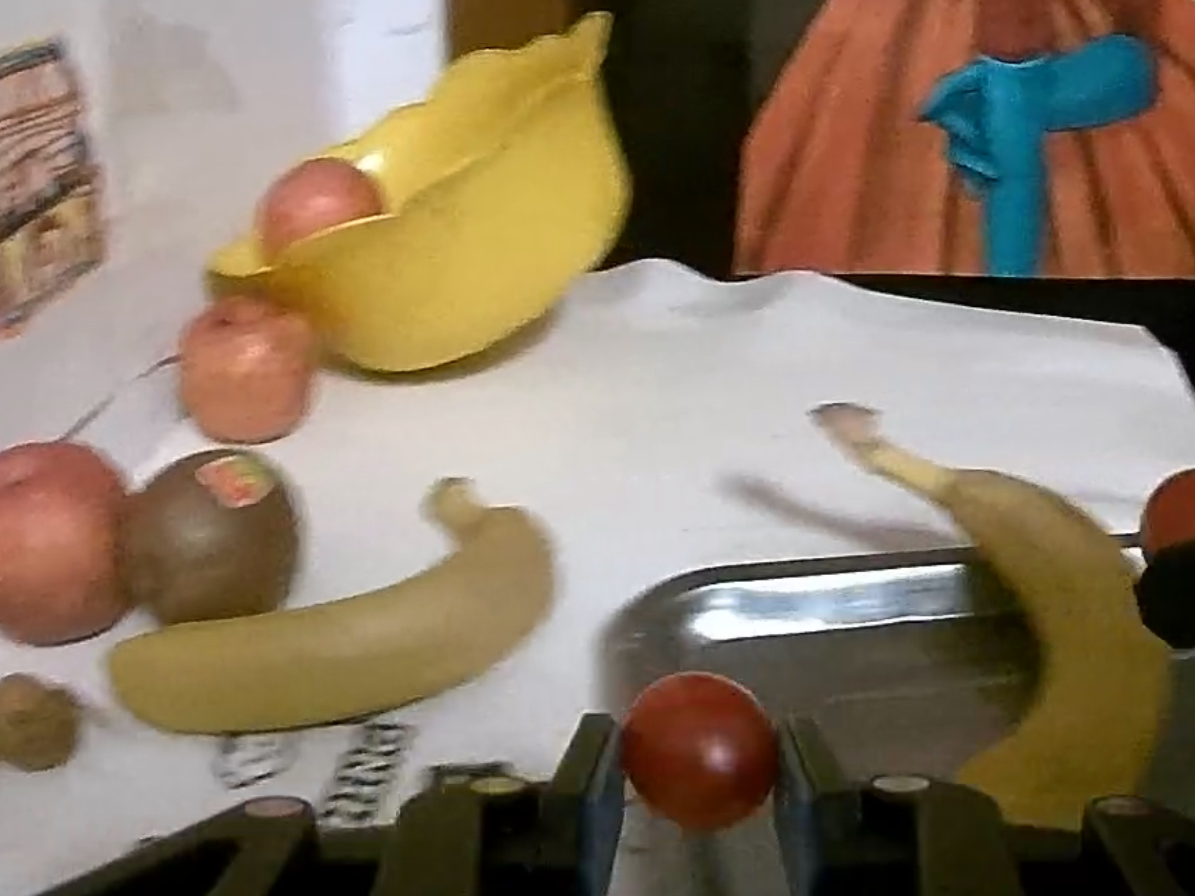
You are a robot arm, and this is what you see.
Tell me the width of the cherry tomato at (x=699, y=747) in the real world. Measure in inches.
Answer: About 0.8 in.
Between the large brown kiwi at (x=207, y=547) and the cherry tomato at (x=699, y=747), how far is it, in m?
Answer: Estimated: 0.197 m.
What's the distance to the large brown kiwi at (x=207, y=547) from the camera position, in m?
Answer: It's roughly 0.277 m from the lens.
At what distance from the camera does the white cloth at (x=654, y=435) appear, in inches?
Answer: I'd estimate 17.2 in.
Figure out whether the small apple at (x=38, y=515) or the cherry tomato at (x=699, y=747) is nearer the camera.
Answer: It's the cherry tomato.
